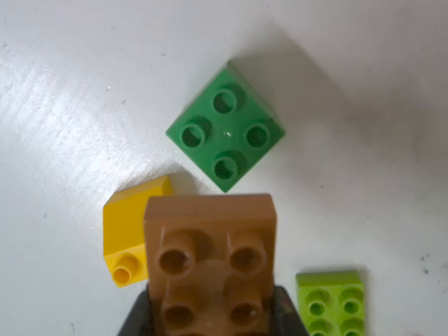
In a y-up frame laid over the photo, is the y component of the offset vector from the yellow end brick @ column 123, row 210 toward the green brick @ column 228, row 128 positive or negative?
positive

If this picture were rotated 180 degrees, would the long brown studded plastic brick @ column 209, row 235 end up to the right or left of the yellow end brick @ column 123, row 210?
left

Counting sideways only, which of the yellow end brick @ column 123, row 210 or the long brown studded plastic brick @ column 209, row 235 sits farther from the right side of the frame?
the yellow end brick

